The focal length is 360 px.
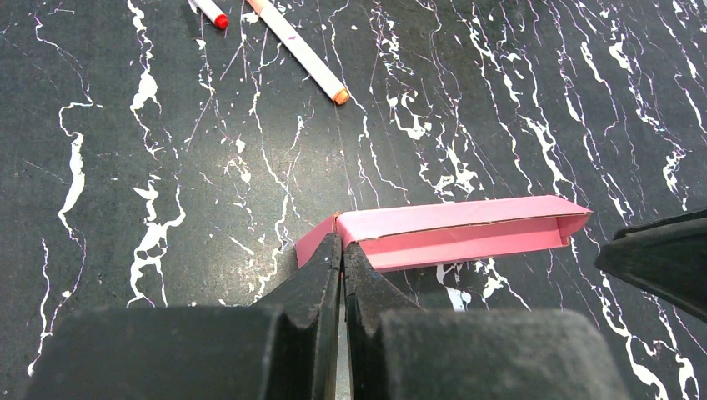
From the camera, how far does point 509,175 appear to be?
29.6 centimetres

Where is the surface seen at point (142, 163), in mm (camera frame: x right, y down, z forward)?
(-121, -24, 213)

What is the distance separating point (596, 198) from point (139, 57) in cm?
37.9

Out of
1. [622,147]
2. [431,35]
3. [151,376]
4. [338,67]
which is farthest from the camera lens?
[622,147]

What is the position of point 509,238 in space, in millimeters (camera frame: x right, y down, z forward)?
(79, 17, 173)

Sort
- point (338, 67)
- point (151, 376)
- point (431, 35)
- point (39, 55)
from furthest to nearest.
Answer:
1. point (431, 35)
2. point (338, 67)
3. point (39, 55)
4. point (151, 376)

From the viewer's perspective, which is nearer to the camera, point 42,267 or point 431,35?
point 42,267

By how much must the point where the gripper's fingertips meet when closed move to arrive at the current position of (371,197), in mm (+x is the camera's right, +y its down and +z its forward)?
(19, -22, 102)

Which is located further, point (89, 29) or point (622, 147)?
point (622, 147)

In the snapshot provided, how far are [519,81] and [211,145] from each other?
0.931 ft

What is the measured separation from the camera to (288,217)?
22.9 cm

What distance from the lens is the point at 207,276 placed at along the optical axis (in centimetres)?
20.3

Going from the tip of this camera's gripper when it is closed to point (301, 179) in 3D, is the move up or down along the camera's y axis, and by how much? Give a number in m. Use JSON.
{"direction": "up", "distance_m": 0.034}

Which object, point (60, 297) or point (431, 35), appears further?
point (431, 35)

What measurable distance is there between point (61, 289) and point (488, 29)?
394 mm

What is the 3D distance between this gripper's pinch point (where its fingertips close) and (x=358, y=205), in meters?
0.099

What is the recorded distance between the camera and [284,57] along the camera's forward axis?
0.878 ft

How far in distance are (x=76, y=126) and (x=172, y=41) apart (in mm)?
85

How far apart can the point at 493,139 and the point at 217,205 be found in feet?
0.743

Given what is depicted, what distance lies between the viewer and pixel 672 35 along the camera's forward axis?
456 millimetres

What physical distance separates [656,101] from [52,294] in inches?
22.18

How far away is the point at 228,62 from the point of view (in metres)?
0.252

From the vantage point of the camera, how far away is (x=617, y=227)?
0.315 meters

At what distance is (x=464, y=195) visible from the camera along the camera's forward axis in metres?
0.276

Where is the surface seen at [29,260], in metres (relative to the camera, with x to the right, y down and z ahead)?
(-0.161, 0.029, 0.181)

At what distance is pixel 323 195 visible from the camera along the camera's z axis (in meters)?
0.241

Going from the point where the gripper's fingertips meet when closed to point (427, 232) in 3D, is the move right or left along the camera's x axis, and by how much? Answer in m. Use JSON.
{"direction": "right", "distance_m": 0.037}
